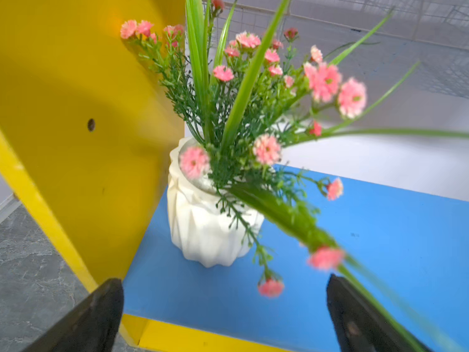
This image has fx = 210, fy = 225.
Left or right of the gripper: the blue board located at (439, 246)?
Right
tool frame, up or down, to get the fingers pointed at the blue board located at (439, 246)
Down
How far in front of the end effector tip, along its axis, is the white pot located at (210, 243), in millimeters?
About 59 mm
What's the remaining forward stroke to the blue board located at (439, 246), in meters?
About 0.112 m
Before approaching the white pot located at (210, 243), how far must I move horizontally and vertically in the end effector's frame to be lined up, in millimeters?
8 mm to the left and 32 mm down
